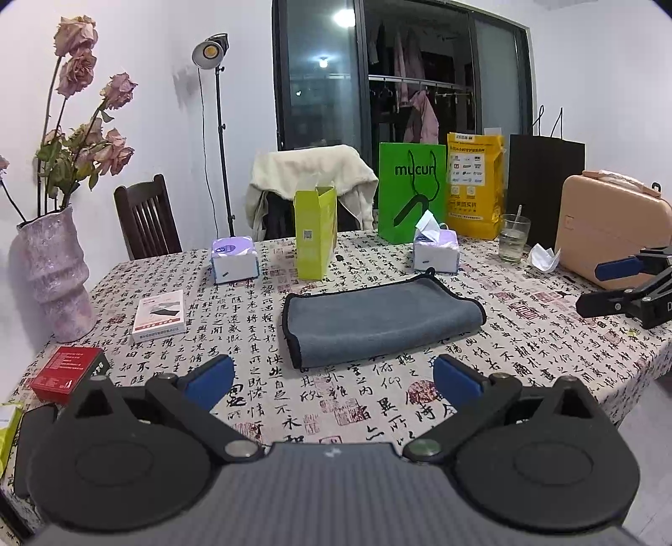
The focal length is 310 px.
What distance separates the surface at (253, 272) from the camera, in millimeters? It's roughly 654 mm from the lens.
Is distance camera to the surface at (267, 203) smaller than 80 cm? No
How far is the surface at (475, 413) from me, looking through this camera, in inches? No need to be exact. I'd estimate 3 in.
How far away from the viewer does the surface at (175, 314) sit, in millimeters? I'd say 487 mm.
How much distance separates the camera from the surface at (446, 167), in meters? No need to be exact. 0.81 m or so.
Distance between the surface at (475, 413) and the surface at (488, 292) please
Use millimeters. That's roughly 553 mm.
